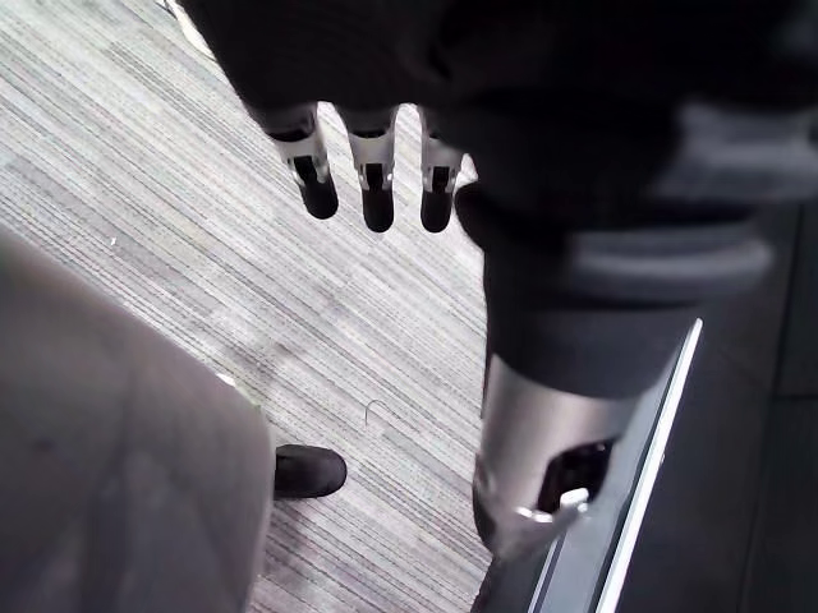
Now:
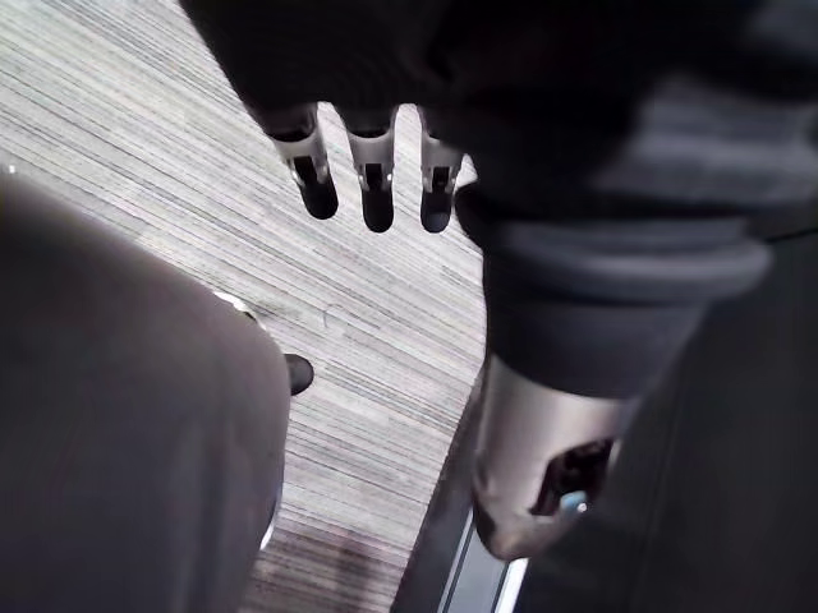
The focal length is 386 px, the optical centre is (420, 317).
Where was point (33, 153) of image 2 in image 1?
[136, 231]
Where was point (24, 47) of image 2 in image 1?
[150, 142]
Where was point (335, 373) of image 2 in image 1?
[368, 476]
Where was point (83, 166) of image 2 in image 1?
[177, 247]
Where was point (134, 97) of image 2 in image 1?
[235, 194]
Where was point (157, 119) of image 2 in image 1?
[250, 214]
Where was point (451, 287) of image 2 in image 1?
hidden
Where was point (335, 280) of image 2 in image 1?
[382, 376]
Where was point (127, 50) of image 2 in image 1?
[237, 155]
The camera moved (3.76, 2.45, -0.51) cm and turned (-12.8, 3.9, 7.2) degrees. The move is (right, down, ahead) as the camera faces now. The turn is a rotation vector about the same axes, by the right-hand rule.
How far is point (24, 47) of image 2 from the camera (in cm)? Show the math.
In image 1: (150, 142)
Lens distortion: too large to triangulate
Depth ≈ 48.5 cm
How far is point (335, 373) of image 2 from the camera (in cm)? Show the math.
In image 1: (368, 476)
Lens distortion: small
With the camera's turn undone = (368, 476) rotated by (12.8, -3.9, -7.2) degrees = (359, 390)
Shift in x = 359 − 335 = 24 px
Pixels from centre = 359 − 420 = -61 px
Depth = (focal length × move right − pixels from centre × move ahead) / shift = (386 × 3.76 − (-61) × (-0.51)) / 24 = (1451.36 − 31.11) / 24 = 1420.25 / 24 = 59.2 cm
